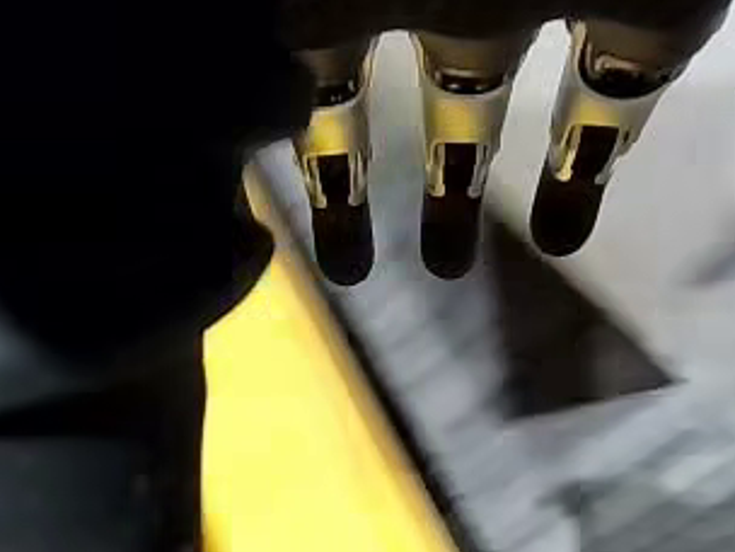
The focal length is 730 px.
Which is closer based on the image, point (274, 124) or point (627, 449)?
point (274, 124)

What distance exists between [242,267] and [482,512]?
1.838 ft

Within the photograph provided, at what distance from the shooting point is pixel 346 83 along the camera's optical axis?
128mm

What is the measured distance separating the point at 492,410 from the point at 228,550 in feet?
0.807

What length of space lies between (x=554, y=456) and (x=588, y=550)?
0.252 ft

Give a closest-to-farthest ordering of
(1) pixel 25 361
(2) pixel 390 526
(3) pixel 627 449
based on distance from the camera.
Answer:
(1) pixel 25 361
(2) pixel 390 526
(3) pixel 627 449

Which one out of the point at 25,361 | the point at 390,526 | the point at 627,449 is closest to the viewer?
the point at 25,361

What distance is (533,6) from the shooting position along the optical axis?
0.225 ft

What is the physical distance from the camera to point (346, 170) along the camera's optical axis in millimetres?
151

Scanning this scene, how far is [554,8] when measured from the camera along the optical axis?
70 mm

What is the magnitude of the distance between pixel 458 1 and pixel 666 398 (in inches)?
20.23

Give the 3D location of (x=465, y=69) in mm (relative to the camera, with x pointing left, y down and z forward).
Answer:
(-16, -33, 124)

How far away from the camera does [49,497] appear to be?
5.6 cm

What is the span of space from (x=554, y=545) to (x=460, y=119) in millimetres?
483

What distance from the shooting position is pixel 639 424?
1.719 feet

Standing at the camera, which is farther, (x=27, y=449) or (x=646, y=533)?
(x=646, y=533)

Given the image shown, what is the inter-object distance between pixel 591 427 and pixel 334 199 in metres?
0.448

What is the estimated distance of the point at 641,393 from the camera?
0.529 m

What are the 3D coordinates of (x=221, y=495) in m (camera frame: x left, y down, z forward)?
(0.097, 0.145, 0.467)

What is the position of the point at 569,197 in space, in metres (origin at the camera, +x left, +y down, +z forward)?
(-0.039, -0.015, 0.142)

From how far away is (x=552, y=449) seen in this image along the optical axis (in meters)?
0.555

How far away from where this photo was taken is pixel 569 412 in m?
0.554
